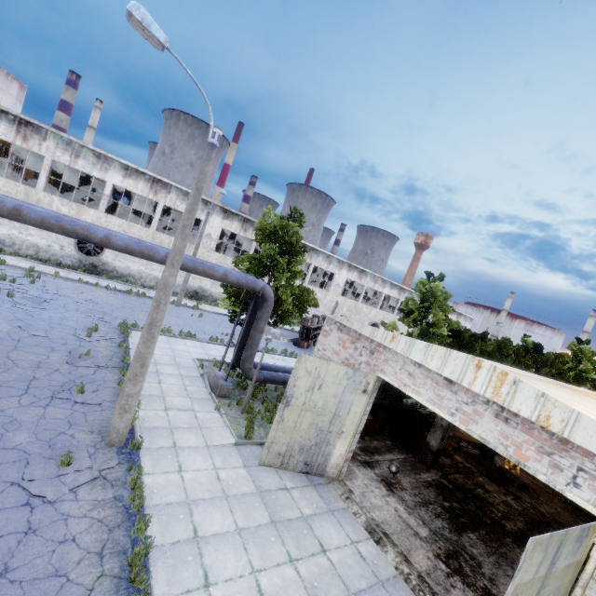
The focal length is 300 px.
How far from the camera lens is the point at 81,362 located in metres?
11.7

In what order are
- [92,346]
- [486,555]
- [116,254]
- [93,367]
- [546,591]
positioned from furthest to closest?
[116,254]
[92,346]
[93,367]
[486,555]
[546,591]

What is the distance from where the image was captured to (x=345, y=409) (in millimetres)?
9727

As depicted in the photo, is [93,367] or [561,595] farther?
[93,367]

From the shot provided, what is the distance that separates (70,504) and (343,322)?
353 inches

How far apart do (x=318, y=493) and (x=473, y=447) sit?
43.6ft

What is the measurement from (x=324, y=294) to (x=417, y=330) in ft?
59.2

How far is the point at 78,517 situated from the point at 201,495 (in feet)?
8.60

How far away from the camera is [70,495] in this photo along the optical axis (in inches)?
254

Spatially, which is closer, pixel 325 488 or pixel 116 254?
pixel 325 488

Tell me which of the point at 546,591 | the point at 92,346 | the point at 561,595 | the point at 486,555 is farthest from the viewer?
the point at 92,346

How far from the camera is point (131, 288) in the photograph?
1032 inches

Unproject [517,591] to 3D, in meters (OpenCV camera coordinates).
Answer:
(3.07, 4.11, 4.17)

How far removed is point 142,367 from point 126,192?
38.5 metres

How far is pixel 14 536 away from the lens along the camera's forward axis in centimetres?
538

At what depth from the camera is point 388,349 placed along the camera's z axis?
9.73 m

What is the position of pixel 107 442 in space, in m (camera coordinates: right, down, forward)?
(-5.19, 3.95, 8.12)

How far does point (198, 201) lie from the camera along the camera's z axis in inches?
307

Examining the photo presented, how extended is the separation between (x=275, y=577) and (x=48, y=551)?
170 inches

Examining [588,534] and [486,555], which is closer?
[588,534]

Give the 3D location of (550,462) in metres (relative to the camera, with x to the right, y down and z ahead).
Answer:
(5.07, 3.30, 5.98)

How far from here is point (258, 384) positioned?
49.2 feet

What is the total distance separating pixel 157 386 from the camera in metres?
12.1
